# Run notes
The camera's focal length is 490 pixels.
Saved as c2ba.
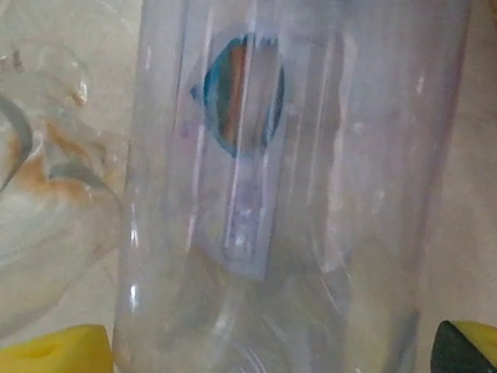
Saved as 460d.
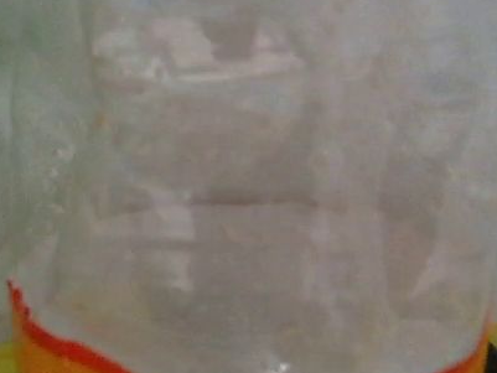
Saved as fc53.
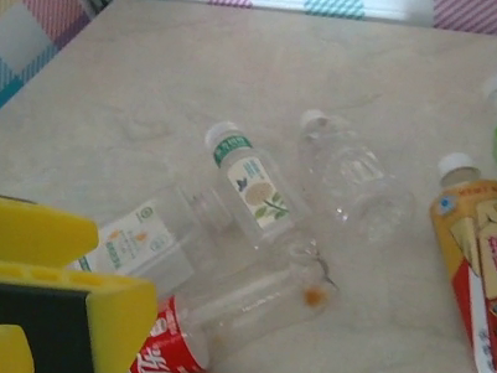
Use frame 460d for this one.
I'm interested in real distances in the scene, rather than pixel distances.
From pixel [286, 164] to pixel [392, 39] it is 2.9cm.
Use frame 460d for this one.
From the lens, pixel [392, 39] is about 8.3cm away.
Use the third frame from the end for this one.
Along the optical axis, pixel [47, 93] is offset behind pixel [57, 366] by 5.0cm.
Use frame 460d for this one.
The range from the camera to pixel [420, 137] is 8.8cm.
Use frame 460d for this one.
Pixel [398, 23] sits 8.3cm from the camera.
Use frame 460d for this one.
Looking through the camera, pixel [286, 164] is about 8.4cm away.
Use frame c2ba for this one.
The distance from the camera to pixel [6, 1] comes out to 12.4cm.
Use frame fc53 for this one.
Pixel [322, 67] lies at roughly 56.8cm from the camera.
